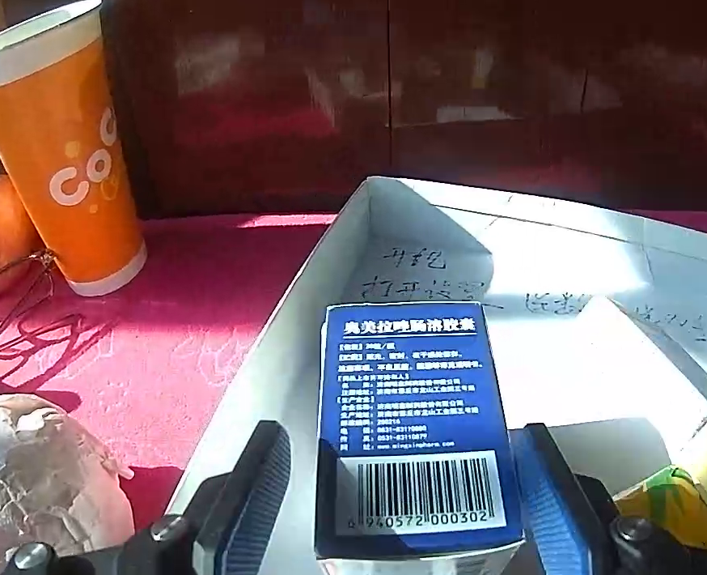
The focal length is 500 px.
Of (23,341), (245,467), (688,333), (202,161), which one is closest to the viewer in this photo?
(245,467)

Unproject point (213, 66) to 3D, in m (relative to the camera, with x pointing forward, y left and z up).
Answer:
(0.274, 0.087, 0.134)

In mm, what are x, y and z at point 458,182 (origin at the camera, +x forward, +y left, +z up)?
(327, -70, 71)

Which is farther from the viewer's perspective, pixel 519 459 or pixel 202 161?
pixel 202 161

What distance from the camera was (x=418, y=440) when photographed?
119 millimetres

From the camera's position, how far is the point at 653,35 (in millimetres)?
241

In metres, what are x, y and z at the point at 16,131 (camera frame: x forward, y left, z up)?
(0.203, 0.175, 0.079)

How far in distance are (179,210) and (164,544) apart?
12.16 inches

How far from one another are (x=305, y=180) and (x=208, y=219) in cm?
7.5

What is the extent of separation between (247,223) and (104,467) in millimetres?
206

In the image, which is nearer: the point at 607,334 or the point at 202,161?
the point at 607,334

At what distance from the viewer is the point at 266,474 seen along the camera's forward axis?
103 millimetres

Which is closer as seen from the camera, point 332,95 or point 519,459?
point 519,459

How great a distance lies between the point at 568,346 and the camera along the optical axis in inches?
9.35

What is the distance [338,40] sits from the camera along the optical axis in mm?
264

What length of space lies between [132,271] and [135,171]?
0.252 feet

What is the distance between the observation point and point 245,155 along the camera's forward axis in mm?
318

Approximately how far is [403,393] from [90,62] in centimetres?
22.3

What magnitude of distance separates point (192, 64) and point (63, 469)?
0.237m

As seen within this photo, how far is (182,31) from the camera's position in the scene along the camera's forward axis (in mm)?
259

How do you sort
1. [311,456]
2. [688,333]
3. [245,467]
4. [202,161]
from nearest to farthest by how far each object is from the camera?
[245,467]
[311,456]
[688,333]
[202,161]

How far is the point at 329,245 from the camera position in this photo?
256 mm

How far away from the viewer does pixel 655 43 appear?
0.801 ft
